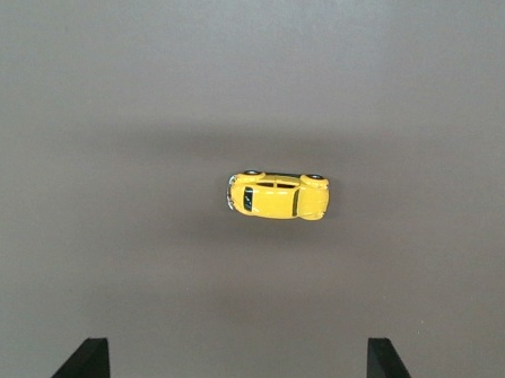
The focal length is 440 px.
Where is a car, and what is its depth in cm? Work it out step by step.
Location: (276, 195)
Endpoints: (227, 192), (327, 198)
Size in the image = √((327 - 227)² + (198 - 192)²) = 100 px
Real size ≈ 10.7 cm
Distance = focal length × real size / size in the image = 440 × 10.7 / 100 = 47.1 cm
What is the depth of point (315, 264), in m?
0.513
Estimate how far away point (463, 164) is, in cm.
47.9
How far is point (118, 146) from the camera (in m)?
0.475
